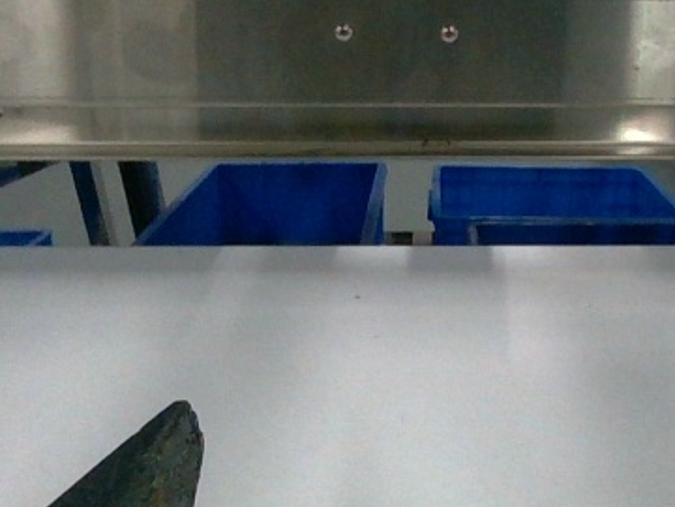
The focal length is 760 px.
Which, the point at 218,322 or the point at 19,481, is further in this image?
the point at 218,322

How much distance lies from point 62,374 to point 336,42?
0.23 meters

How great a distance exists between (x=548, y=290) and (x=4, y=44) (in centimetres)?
33.7

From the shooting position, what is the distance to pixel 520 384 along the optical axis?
1.288 feet

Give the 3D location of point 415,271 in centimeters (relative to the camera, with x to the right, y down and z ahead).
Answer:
(5.1, 1.2, 49.2)

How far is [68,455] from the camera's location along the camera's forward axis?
37.9cm

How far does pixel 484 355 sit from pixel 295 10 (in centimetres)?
21.1

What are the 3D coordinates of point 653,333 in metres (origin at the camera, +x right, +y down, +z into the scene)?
(0.182, 0.046, 0.419)

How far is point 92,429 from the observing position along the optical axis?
39.3 centimetres

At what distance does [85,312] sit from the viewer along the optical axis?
484 millimetres

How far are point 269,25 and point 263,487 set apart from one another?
236mm

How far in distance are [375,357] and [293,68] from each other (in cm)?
16.5

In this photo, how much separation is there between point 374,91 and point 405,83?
0.02 meters

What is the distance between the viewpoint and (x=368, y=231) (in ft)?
3.66

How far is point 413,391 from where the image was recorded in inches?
15.51

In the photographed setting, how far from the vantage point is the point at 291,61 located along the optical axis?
0.42m

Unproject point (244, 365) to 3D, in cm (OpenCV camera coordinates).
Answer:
(-4.9, 6.1, 42.5)

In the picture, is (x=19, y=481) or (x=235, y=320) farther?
(x=235, y=320)

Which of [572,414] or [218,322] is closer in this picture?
[572,414]

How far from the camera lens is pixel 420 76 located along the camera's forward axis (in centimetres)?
42.2

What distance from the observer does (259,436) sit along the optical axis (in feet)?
1.24
